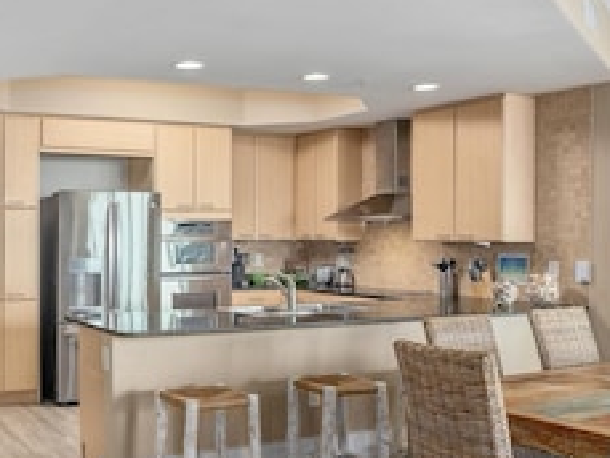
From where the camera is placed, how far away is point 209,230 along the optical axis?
6654mm

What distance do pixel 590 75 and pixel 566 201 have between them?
2.88 ft

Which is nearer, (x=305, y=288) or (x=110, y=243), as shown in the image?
(x=110, y=243)

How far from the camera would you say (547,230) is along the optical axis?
19.1ft

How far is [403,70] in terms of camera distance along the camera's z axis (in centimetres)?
485

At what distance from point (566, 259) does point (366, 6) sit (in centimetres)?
289

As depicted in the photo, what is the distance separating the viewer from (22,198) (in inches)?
230

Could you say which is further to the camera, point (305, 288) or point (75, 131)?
point (305, 288)

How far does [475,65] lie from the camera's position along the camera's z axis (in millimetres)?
4756

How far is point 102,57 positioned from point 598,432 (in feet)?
9.58

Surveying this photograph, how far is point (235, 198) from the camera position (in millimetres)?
7292

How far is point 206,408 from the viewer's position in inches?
148

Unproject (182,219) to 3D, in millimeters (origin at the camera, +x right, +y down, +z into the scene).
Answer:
(-1030, -80, 6531)

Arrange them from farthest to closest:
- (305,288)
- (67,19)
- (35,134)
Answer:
(305,288)
(35,134)
(67,19)

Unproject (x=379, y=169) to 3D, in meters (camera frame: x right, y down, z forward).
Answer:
(0.56, -0.50, 6.89)

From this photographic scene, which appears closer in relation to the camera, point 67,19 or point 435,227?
point 67,19

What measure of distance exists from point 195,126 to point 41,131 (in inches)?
51.3

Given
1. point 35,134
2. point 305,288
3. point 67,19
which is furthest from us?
point 305,288

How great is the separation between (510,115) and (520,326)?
1.39m

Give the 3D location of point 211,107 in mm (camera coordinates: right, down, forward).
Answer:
(-783, -986, 6484)

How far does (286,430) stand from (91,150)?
2.81 m

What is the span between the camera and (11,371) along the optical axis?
5.77 metres

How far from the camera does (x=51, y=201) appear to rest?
6.02m
